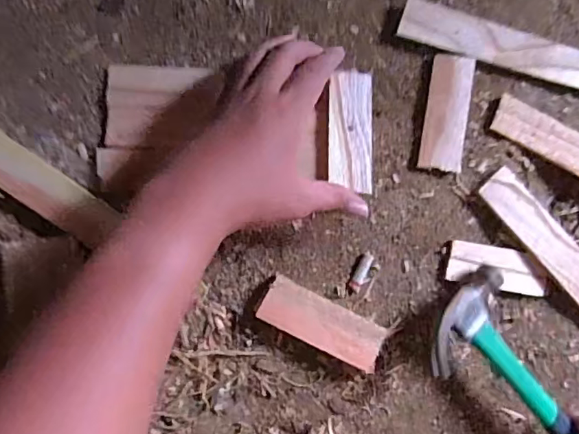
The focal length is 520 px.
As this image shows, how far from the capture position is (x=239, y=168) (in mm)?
332

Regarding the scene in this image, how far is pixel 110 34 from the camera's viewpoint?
0.439 m

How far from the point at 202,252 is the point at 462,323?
215 millimetres

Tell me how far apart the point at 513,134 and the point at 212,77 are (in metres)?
0.263

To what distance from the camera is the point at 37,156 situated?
1.399ft

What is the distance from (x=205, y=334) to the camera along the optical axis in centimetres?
42.8

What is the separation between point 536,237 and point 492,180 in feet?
0.204

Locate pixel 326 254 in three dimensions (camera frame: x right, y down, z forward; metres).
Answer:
(0.031, 0.031, 0.437)

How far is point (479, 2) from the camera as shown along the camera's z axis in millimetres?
459

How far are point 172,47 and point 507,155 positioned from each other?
30.2 cm

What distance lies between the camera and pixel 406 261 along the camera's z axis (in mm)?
439

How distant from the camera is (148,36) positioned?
44.2 cm

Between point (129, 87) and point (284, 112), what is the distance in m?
0.154

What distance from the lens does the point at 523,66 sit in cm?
44.6

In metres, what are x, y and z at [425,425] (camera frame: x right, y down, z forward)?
(0.114, 0.175, 0.431)

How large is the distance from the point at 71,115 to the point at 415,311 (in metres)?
0.325

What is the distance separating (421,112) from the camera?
450 millimetres

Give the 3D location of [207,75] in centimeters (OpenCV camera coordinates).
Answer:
(-6.9, -11.9, 44.5)
